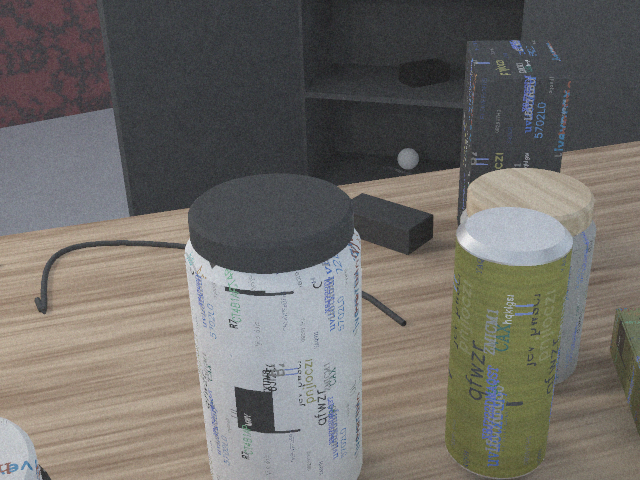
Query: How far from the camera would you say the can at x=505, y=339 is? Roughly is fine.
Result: 38 centimeters
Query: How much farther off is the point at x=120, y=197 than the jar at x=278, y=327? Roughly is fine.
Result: 201 centimeters
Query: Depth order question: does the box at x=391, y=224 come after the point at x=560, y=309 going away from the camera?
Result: yes
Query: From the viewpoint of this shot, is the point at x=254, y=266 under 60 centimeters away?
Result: yes
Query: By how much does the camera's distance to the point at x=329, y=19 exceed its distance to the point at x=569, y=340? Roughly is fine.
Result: 104 centimeters
